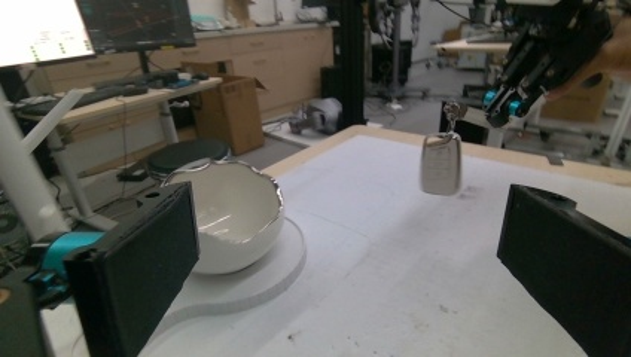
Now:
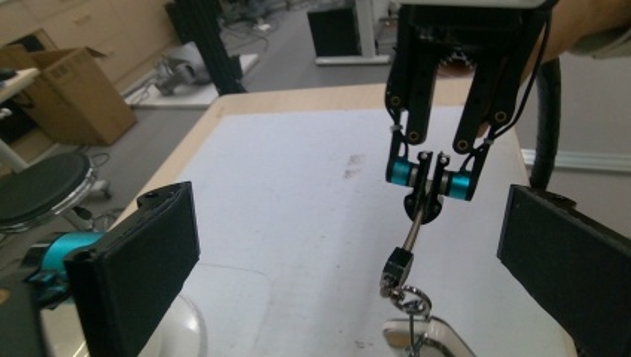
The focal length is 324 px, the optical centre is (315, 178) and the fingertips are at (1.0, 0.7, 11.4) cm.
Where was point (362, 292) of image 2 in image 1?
[454, 274]
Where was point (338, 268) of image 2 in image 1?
[436, 253]
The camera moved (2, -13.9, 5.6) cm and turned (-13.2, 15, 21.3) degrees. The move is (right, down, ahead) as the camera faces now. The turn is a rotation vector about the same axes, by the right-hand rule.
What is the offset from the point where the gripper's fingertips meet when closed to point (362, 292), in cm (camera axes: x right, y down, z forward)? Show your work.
Same point in image 1: (454, 274)
Lens distortion: small
Corrected for the turn = (454, 274) rotated by (13.2, -15, -21.3) degrees = (370, 158)
Shift in y = 158 - 292 = -134 px
Pixels from centre = 158 - 178 = -20 px
Depth = (focal length · move down - pixels from centre · move ahead) / shift = (324 · (-13.9) - (-20) · 5.6) / (-134) = (-4503.6 - (-112)) / (-134) = -4391.6 / (-134) = 32.8 cm
Right of the camera = (x - centre x) · depth / focal length = (362 - 315) · 32.8 / 324 = 4.8 cm
Down from the camera = (y - centre y) · depth / focal length = (292 - 178) · 32.8 / 324 = 11.5 cm
Offset = (right, down, depth) - fingertips = (4.8, 11.5, 32.8) - (1.0, 0.7, 11.4) = (3.8, 10.8, 21.4) cm
Is that point where the fingertips would close? no
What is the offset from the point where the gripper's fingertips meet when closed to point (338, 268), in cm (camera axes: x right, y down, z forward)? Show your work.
Same point in image 1: (436, 253)
Lens distortion: small
Corrected for the turn = (436, 253) rotated by (13.2, -15, -21.3) degrees = (351, 146)
Shift in y = 146 - 268 = -122 px
Pixels from centre = 146 - 178 = -32 px
Depth = (focal length · move down - pixels from centre · move ahead) / shift = (324 · (-13.9) - (-32) · 5.6) / (-122) = (-4503.6 - (-179.2)) / (-122) = -4324.4 / (-122) = 35.4 cm
Right of the camera = (x - centre x) · depth / focal length = (338 - 315) · 35.4 / 324 = 2.5 cm
Down from the camera = (y - centre y) · depth / focal length = (268 - 178) · 35.4 / 324 = 9.8 cm
Offset = (right, down, depth) - fingertips = (2.5, 9.8, 35.4) - (1.0, 0.7, 11.4) = (1.5, 9.1, 24.0) cm
Is that point where the fingertips would close? no
